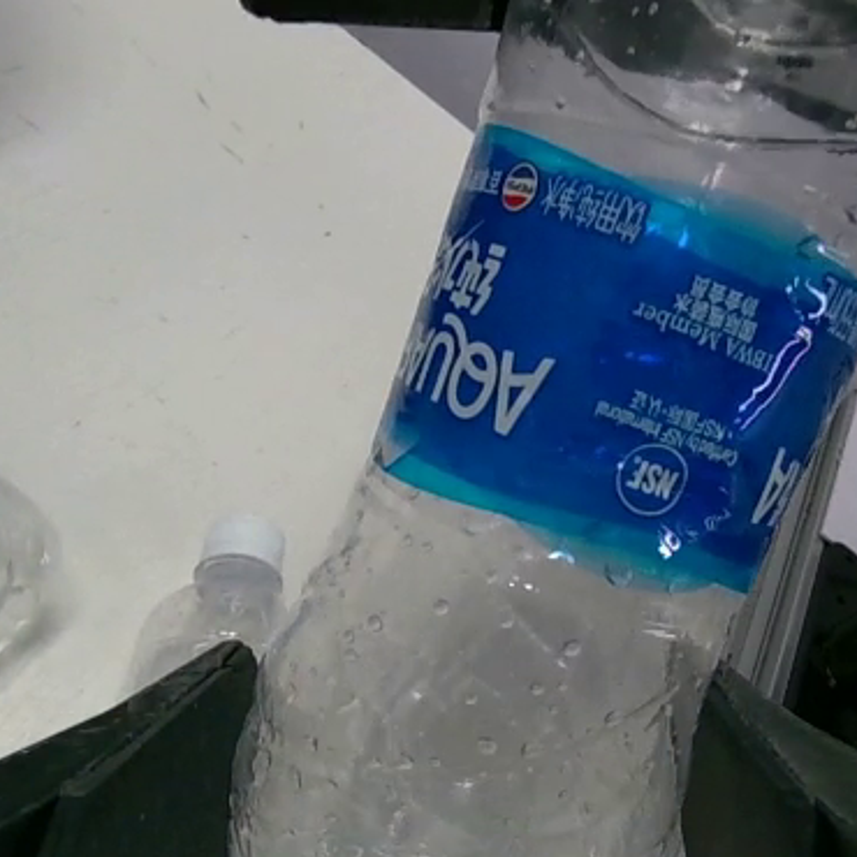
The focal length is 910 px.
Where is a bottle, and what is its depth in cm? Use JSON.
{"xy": [705, 184], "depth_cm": 9.9}
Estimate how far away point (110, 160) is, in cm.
45.9
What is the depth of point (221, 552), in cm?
33.6
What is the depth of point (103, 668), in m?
0.33
